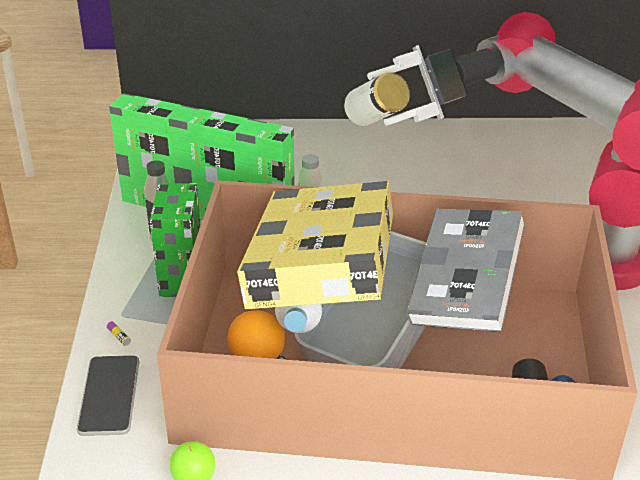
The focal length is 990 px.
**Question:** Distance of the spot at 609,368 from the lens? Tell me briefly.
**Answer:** Somewhere near 1.33 m.

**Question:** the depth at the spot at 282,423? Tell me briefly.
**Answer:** It's roughly 1.31 m from the lens.

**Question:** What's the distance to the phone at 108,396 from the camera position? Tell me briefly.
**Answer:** 1.42 m.

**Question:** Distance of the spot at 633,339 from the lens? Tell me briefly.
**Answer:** Estimated at 1.53 m.

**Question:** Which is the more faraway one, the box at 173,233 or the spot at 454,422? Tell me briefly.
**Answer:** The box at 173,233 lies farther out.

